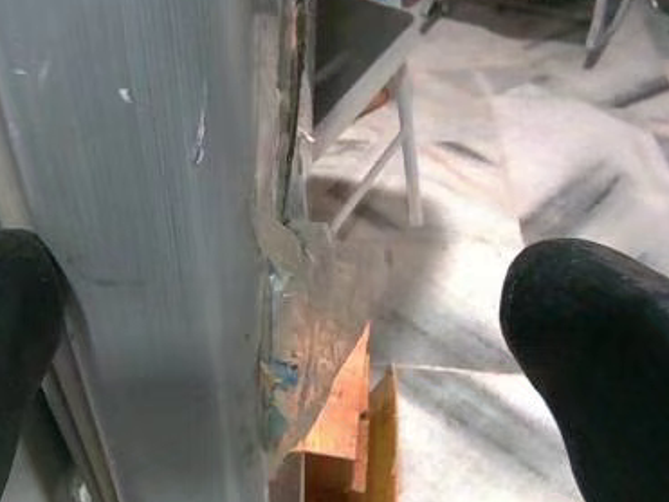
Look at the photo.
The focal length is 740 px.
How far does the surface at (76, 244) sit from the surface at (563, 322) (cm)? 6.3
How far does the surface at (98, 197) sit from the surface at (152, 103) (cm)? 1.5
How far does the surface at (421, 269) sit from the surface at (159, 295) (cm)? 105.9
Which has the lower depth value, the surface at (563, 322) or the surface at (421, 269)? surface at (563, 322)
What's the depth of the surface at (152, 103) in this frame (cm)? 8.1
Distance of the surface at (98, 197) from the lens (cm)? 8.9
